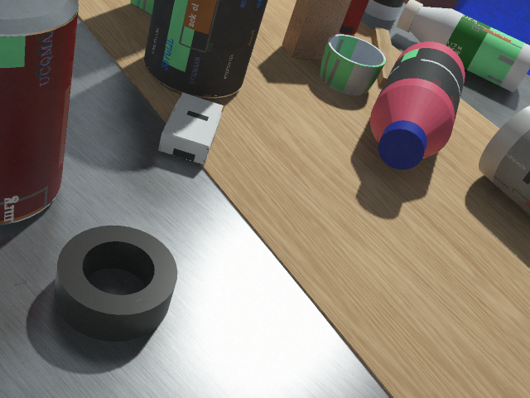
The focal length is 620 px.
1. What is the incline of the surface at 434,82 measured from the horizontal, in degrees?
4
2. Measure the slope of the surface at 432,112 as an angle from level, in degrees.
39
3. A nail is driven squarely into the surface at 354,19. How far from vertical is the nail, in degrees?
89
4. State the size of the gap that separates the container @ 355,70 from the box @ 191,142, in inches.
5
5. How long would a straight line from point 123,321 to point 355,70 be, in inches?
12
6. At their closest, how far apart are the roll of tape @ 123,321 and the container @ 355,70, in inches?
10
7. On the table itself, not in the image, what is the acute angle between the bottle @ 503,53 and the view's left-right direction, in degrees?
27
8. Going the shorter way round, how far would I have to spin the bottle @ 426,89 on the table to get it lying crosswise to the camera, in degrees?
69
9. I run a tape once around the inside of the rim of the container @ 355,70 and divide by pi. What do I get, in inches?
2
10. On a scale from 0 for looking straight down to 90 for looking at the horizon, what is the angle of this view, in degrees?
52
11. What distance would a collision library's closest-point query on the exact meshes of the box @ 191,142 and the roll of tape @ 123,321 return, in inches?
3
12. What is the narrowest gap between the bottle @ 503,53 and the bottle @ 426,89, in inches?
4
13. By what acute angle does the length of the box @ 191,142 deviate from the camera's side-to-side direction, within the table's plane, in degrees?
82
